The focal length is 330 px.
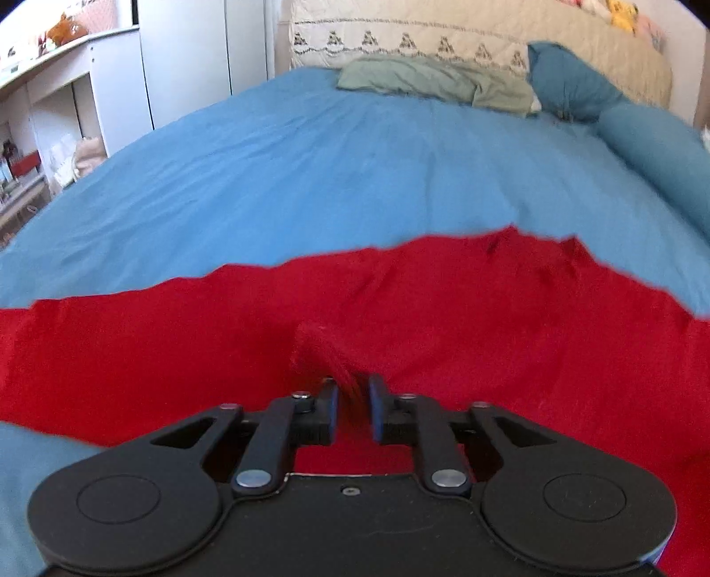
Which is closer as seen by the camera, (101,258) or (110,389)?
(110,389)

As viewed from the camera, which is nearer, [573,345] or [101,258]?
[573,345]

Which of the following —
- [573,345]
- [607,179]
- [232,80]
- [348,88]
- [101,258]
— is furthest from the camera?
[232,80]

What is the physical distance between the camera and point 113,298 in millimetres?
217

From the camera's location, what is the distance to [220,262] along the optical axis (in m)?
0.251

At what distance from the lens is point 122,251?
0.848ft

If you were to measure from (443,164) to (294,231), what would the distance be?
0.255 metres

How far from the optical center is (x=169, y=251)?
0.260 m

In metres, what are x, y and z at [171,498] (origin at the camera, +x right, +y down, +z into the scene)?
(-0.035, 0.037, 0.050)

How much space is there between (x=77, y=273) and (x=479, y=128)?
29.12 inches

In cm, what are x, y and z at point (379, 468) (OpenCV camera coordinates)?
(1.3, 7.4, 14.0)

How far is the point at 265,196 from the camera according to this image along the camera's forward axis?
0.329 m

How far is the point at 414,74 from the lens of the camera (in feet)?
2.655

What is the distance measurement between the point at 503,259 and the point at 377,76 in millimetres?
873

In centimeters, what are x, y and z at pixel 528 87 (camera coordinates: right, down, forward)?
(57.3, -71.0, 77.5)

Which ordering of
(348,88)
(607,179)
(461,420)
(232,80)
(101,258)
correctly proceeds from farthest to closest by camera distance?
1. (232,80)
2. (348,88)
3. (607,179)
4. (101,258)
5. (461,420)

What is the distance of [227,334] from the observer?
199 millimetres

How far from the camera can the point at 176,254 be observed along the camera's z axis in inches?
10.13

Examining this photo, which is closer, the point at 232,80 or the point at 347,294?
the point at 347,294

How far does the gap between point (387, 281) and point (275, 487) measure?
0.190 meters

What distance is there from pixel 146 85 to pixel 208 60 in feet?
1.160

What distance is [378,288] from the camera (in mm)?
230

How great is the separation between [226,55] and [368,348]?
1.319 meters
